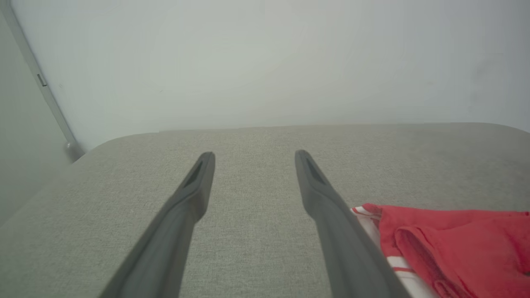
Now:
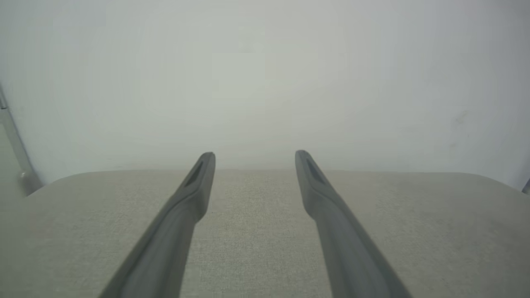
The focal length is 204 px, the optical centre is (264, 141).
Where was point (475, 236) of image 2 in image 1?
[488, 169]
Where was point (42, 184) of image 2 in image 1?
[84, 152]
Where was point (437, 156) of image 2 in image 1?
[458, 108]
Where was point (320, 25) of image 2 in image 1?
out of view
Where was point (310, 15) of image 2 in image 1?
out of view
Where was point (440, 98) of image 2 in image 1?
[463, 47]
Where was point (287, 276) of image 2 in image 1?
hidden
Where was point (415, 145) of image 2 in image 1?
[435, 97]
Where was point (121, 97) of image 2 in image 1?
[148, 66]
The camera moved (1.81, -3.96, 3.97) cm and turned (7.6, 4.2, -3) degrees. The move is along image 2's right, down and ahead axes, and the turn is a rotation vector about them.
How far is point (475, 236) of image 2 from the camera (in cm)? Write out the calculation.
In image 1: (488, 169)
Lens distortion: too large to triangulate
Depth by eye ≈ 29.2 cm
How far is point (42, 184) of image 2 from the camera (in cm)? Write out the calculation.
In image 1: (84, 152)
Lens distortion: too large to triangulate
Depth by eye ≈ 62.3 cm
